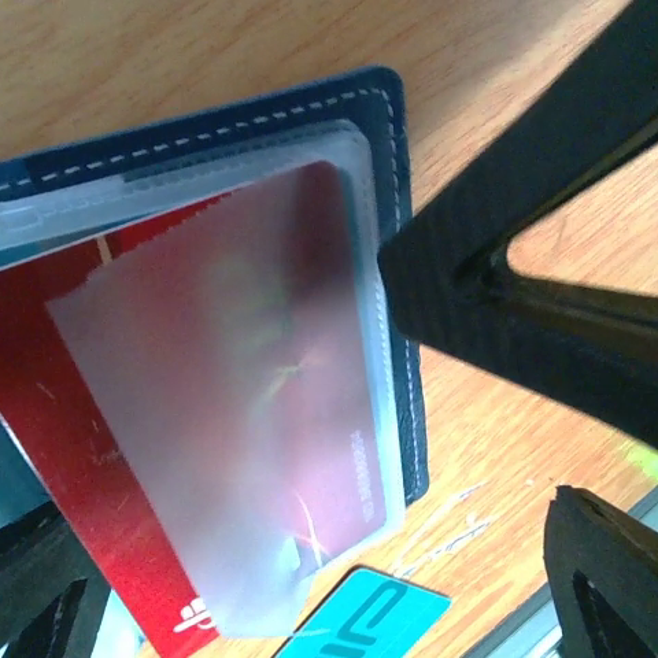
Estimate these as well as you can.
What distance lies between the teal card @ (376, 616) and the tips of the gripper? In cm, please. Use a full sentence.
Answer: The gap from the gripper tips to the teal card @ (376, 616) is around 8.5 centimetres.
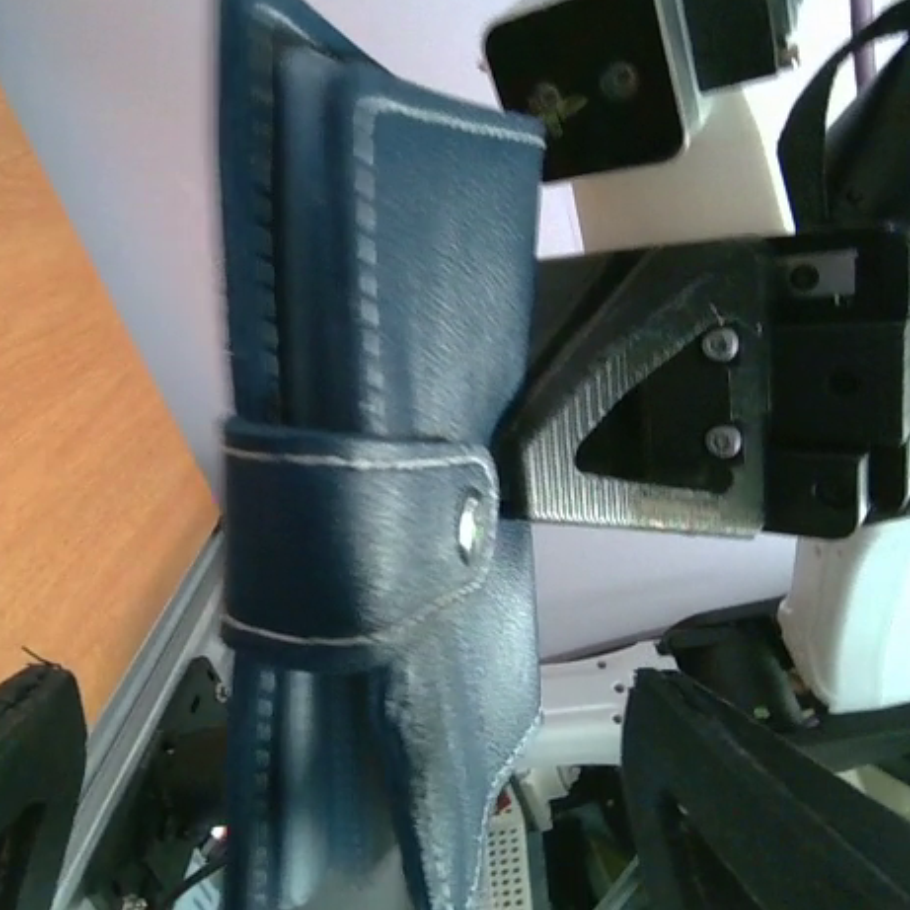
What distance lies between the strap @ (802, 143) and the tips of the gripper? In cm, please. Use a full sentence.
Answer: The gap from the gripper tips to the strap @ (802, 143) is around 22.3 centimetres.
